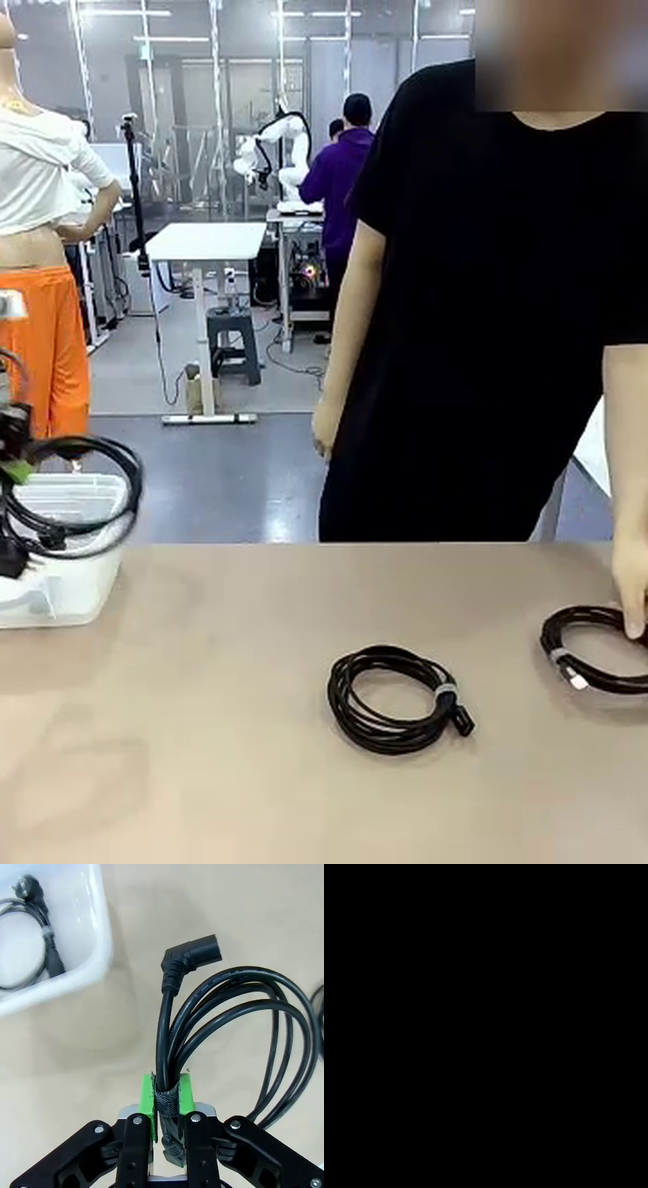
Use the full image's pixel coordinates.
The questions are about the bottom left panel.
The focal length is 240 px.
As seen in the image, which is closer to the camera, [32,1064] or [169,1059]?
[169,1059]

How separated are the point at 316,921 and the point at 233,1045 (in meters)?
0.262

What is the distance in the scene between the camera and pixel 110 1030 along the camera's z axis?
12.97 inches

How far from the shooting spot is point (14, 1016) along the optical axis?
32.4cm

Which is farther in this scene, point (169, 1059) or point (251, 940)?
point (251, 940)

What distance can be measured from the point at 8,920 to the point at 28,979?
4.42 inches

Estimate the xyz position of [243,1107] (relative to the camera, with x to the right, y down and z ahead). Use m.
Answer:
(0.122, 0.122, 0.339)

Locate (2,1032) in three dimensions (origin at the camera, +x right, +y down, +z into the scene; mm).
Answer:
(-248, 9, 324)

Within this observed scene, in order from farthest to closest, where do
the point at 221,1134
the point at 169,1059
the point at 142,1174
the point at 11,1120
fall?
the point at 11,1120
the point at 169,1059
the point at 221,1134
the point at 142,1174

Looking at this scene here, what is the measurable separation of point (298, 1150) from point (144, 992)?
374mm

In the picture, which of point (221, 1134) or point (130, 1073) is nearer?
point (221, 1134)

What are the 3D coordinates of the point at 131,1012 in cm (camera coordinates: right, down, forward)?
(-4.2, -1.9, 33.0)

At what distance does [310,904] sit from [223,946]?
0.193 m

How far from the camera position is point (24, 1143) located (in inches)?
12.97

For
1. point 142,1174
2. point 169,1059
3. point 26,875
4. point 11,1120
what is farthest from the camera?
point 11,1120

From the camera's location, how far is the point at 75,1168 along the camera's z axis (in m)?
0.083

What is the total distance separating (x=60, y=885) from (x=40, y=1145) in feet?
1.345

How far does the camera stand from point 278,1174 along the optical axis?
0.236ft

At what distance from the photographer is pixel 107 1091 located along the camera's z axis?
13.07 inches

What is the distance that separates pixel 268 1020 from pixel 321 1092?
168 mm

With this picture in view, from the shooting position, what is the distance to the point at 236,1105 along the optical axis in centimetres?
33.9

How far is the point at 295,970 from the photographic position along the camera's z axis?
33.5 cm

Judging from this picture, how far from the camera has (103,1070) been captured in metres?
0.331
